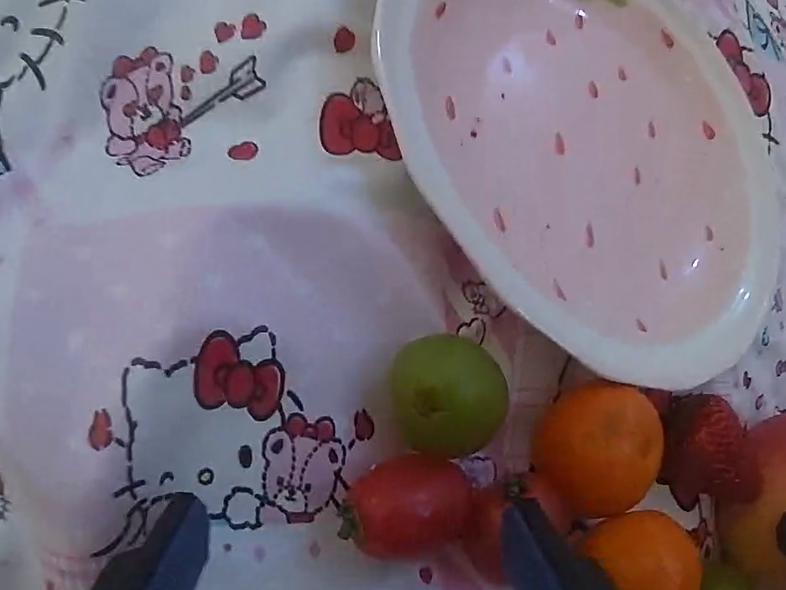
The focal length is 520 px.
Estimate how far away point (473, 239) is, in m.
0.132
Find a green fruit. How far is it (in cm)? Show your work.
Location: (450, 390)
Opposite edges: (438, 335), (463, 456)
Size in pixels = √((463 - 438)² + (456 - 335)²) = 124 px
Actual size ≈ 3.2 cm
Depth = focal length × actual size / size in pixels = 520 × 3.2 / 124 = 13.4 cm
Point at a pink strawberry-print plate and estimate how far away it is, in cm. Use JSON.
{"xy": [575, 129], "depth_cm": 17.3}
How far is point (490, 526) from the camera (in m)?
0.131
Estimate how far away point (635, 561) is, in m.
0.121
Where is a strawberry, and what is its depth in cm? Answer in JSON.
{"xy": [706, 459], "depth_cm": 15.7}
